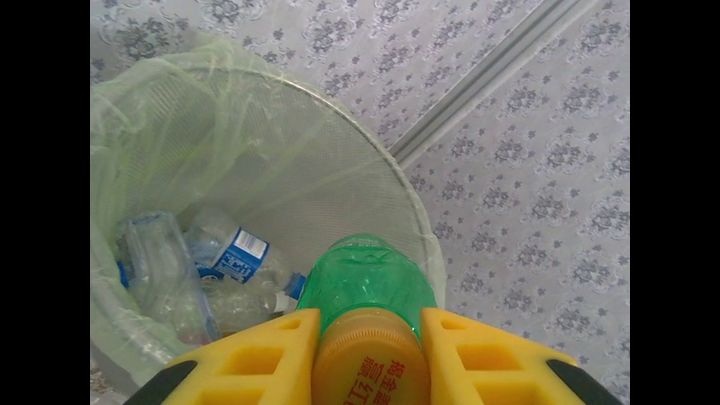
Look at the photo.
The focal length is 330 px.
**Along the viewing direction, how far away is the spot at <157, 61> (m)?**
about 0.217 meters

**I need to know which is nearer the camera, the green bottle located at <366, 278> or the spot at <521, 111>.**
the green bottle located at <366, 278>

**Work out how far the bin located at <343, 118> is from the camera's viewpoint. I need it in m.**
about 0.332 meters

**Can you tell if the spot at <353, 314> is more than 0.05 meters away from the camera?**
yep

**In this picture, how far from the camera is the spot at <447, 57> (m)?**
about 0.513 meters

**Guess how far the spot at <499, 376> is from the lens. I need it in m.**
about 0.057 meters

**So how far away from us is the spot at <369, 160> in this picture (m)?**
about 0.344 meters

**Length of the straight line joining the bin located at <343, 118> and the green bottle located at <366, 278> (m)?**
about 0.244 meters

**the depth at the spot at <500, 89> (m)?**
about 0.575 meters

